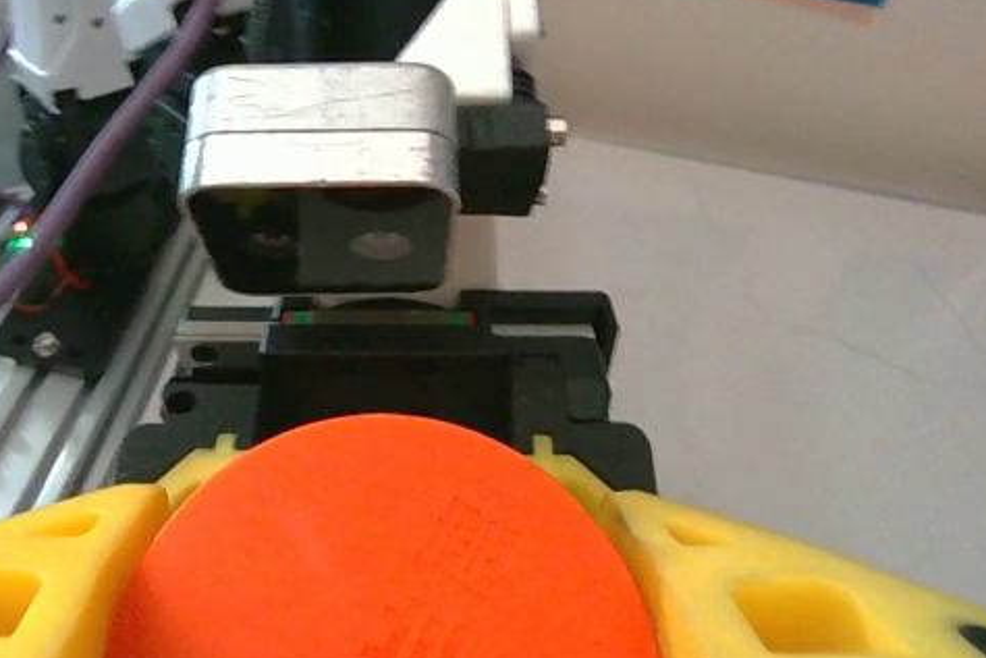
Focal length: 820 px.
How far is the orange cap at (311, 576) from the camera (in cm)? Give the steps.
True size ~ 4.4 cm
Endpoints: (135, 576), (630, 576)
Apparent size = 630 - 135 = 495 px
Depth = focal length * true size / apparent size = 820 * 4.4 / 495 = 7.3 cm
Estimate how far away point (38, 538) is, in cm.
7.7
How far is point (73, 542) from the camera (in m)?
0.076
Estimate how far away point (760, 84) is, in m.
0.724
